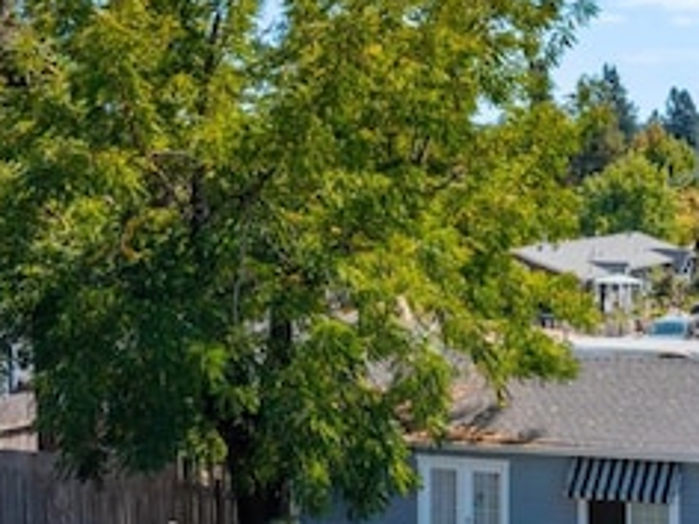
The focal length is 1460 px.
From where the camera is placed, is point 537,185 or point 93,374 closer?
point 93,374

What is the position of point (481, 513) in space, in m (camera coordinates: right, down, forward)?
(2.06, 3.92, 22.73)

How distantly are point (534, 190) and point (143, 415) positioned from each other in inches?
270

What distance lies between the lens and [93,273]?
62.5ft

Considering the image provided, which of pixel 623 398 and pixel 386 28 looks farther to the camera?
pixel 623 398

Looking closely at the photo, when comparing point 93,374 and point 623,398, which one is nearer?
point 93,374

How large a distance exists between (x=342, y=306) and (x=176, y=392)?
3.28 metres

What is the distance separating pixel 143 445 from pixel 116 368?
3.47ft

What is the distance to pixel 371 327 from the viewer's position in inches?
743

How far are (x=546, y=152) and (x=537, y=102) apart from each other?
910mm

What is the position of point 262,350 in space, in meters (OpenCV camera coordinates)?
(-1.16, 1.18, 19.53)

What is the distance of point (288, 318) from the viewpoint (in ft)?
62.6

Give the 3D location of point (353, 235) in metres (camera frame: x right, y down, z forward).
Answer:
(0.06, -0.36, 19.45)

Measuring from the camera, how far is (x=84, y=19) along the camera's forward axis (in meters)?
19.6

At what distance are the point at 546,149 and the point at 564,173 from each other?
2.77 feet

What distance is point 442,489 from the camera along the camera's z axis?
75.6 ft

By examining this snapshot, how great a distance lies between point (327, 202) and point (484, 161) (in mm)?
3098

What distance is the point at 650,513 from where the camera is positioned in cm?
2167

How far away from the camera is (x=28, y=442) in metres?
36.1

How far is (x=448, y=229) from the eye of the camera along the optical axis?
778 inches

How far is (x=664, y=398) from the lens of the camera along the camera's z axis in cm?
2305
